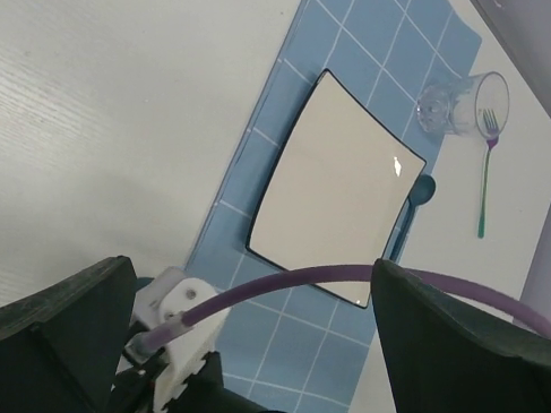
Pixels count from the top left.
### Is the distance from the camera to the spot at column 87, row 112 greater than the distance to the spot at column 270, row 110?
No

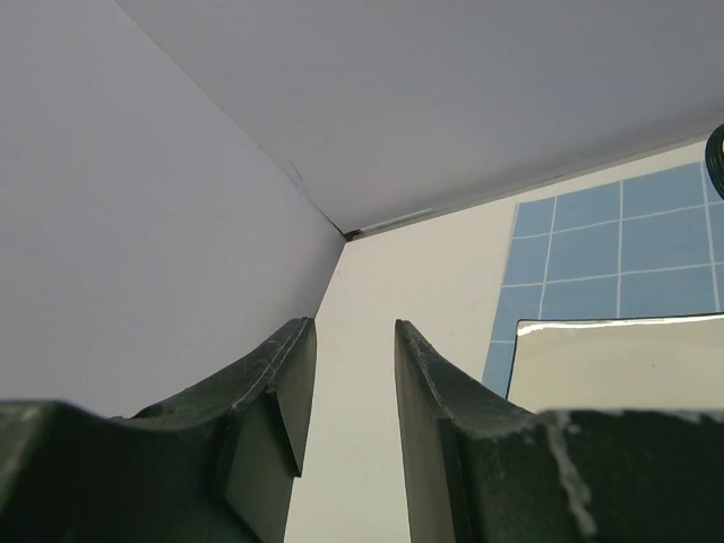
### Is the distance from the camera to the spot at column 257, row 428 greater than the distance to the spot at column 232, row 118?
No

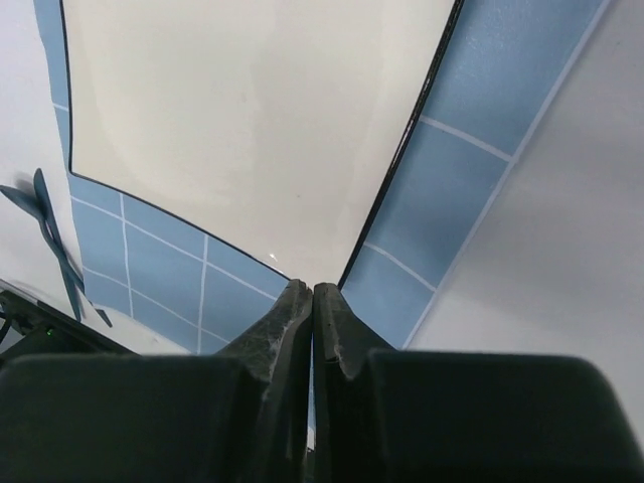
### Is the distance from the camera to the spot at column 461, row 229 greater than the distance to the spot at column 501, row 126?
Yes

